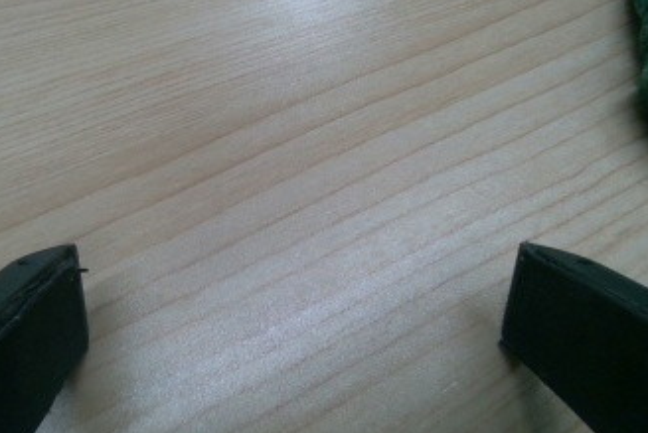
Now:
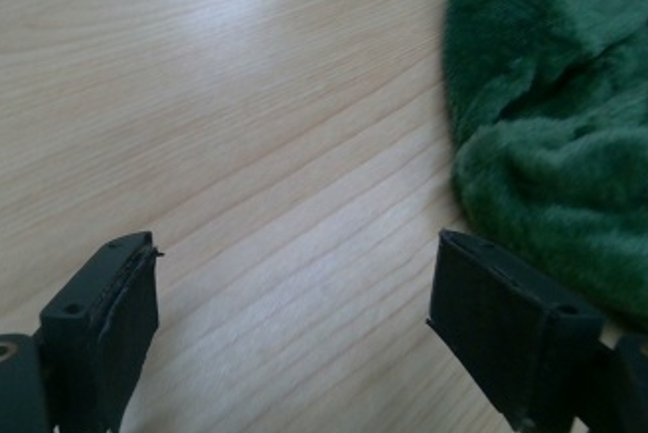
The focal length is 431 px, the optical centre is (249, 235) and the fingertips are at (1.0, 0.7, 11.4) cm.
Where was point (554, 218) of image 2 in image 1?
out of view
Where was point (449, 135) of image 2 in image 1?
[632, 50]
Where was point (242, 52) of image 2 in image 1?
out of view
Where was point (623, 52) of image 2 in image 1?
out of view
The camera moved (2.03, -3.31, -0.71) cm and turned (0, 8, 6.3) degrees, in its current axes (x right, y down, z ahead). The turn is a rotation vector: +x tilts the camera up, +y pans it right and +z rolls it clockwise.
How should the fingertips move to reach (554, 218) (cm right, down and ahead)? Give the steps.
Match in image 1: out of view, so can't triangulate
Depth ≈ 12.2 cm
Right of the camera = (x - centre x) · depth / focal length = (554 - 249) · 12.2 / 431 = 8.6 cm
Down from the camera = (y - centre y) · depth / focal length = (218 - 235) · 12.2 / 431 = -0.5 cm
Offset = (right, down, depth) - fingertips = (8.6, -0.5, 12.2) - (1.0, 0.7, 11.4) = (7.6, -1.2, 0.8) cm
Between the fingers? no
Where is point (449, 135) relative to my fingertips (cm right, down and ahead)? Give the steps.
Match in image 1: (632, 50)
Lens distortion: small
Without the rotation = (632, 50) rotated by (0, -8, -6.3) degrees = (516, 35)
Parallax in y = 35 - 135 = -100 px
Pixels from centre = 35 - 235 = -200 px
Depth = (focal length · move down - pixels from centre · move ahead) / parallax = (431 · (-3.31) - (-200) · (-0.71)) / (-100) = (-1426.61 - 142) / (-100) = -1568.61 / (-100) = 15.7 cm
Right of the camera = (x - centre x) · depth / focal length = (449 - 249) · 15.7 / 431 = 7.3 cm
Down from the camera = (y - centre y) · depth / focal length = (135 - 235) · 15.7 / 431 = -3.6 cm
Offset = (right, down, depth) - fingertips = (7.3, -3.6, 15.7) - (1.0, 0.7, 11.4) = (6.3, -4.3, 4.3) cm
Between the fingers? no
